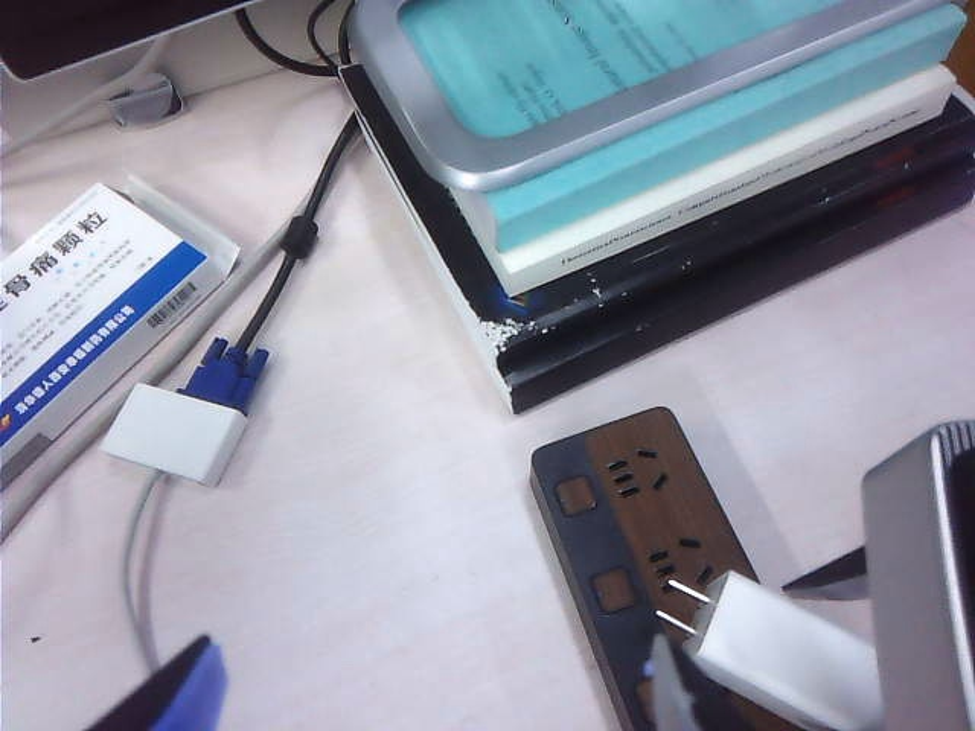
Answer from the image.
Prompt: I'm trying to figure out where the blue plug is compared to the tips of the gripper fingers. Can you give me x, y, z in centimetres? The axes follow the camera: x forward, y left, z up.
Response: 26.4, 13.4, 3.3

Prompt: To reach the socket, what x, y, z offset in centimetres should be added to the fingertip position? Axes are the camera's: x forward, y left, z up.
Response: 20.3, -6.7, -2.7

